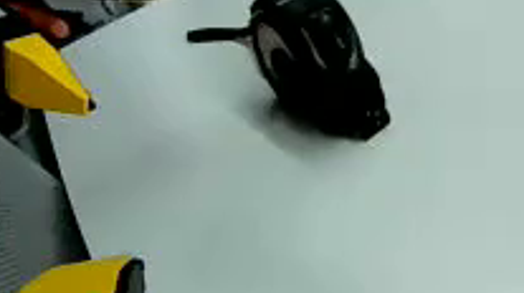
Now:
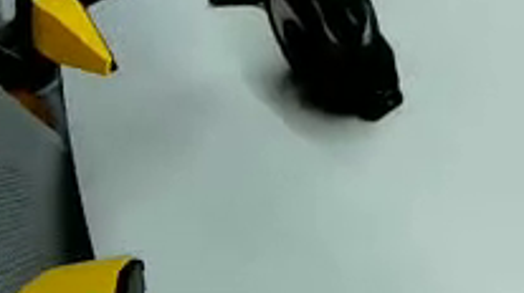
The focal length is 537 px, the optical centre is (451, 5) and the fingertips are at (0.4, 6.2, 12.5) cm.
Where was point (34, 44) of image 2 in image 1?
[5, 89]
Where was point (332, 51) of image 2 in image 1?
[322, 76]
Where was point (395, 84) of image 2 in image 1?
[382, 105]
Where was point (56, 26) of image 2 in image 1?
[30, 69]
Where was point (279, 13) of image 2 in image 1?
[267, 43]
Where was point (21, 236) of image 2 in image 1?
[22, 266]
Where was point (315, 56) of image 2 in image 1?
[303, 83]
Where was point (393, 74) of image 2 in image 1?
[380, 96]
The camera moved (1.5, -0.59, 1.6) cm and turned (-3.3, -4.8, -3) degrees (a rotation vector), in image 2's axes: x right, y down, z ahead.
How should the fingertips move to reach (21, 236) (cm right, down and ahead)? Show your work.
In image 1: (22, 266)
Lens distortion: large, but it mostly cancels out here
Corrected for the turn = (22, 266) rotated by (3.3, 4.8, 3) degrees = (89, 195)
Disparity in x = 89 − 21 = 68 px
Pixels from centre = 89 − 451 = -362 px
Depth = (focal length × move right − pixels from centre × move ahead) / disparity = (537 × 1.5 − (-362) × 1.6) / 68 = (805.5 − (-579.2)) / 68 = 1384.7 / 68 = 20.4 cm
Right of the camera ≈ -23.7 cm
Down from the camera ≈ 12.8 cm
Offset = (right, down, depth) − fingertips = (-23.7, 12.8, 20.4) − (0.4, 6.2, 12.5) = (-24.1, 6.6, 7.9) cm
Between the fingers? no
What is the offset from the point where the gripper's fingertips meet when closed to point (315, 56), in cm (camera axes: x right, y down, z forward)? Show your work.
In image 1: (303, 83)
Lens distortion: small
Corrected for the turn = (303, 83) rotated by (3.3, 4.8, 3) degrees = (348, 44)
Disparity in x = 348 − 315 = 33 px
Pixels from centre = 348 − 451 = -103 px
Depth = (focal length × move right − pixels from centre × move ahead) / disparity = (537 × 1.5 − (-103) × 1.6) / 33 = (805.5 − (-164.8)) / 33 = 970.3 / 33 = 29.4 cm
Right of the camera ≈ -7.7 cm
Down from the camera ≈ 2.9 cm
Offset = (right, down, depth) − fingertips = (-7.7, 2.9, 29.4) − (0.4, 6.2, 12.5) = (-8.1, -3.3, 16.9) cm
Between the fingers? no
